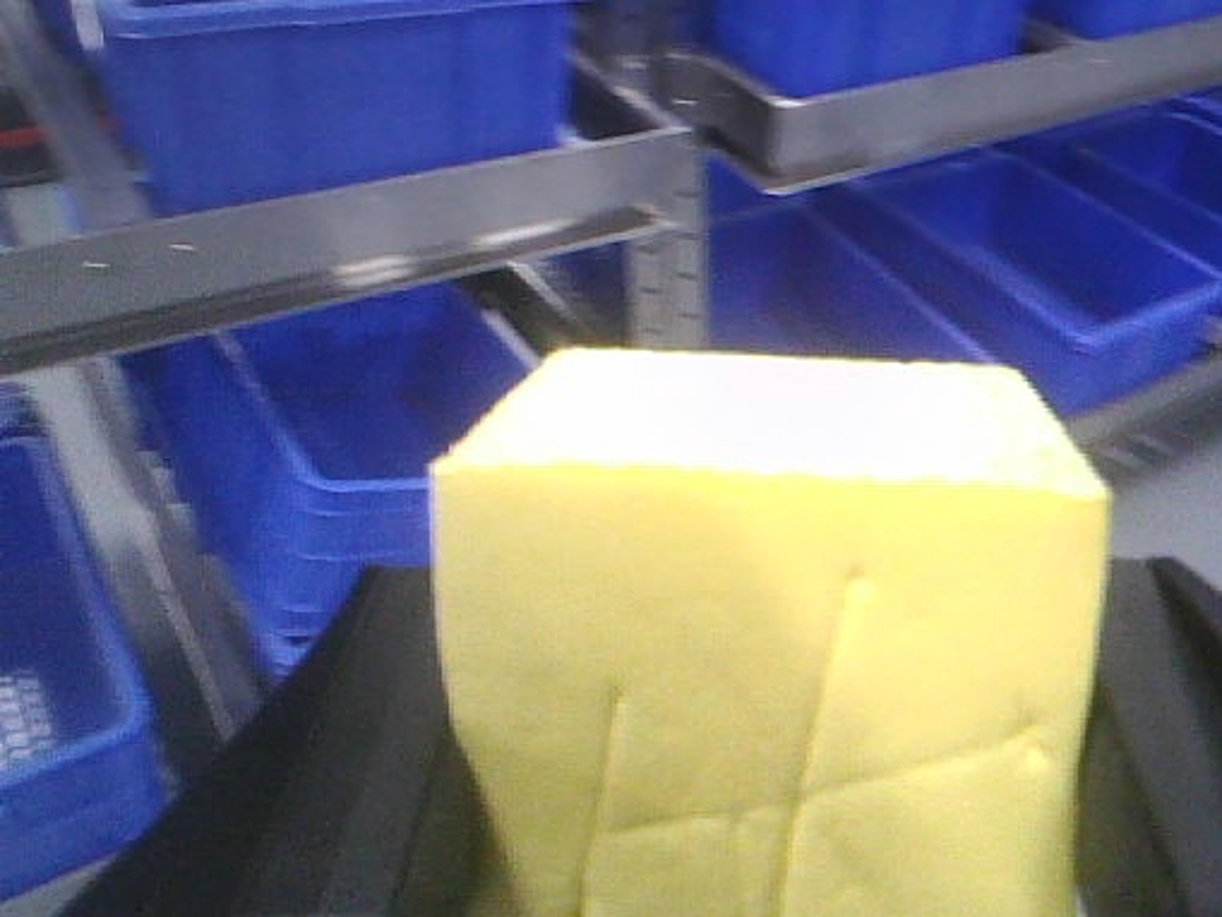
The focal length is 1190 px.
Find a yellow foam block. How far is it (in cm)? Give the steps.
Pixel: (769, 625)
Edge pixels: (438, 642), (1098, 642)
Apparent span = 1098 - 438 = 660 px
Physical span: about 5.1 cm
Depth = focal length * physical span / apparent span = 1190 * 5.1 / 660 = 9.2 cm
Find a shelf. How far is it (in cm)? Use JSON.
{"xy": [334, 243], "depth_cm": 98.5}
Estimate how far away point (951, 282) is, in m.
1.919
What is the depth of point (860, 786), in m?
0.093
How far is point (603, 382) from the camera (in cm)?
10.4
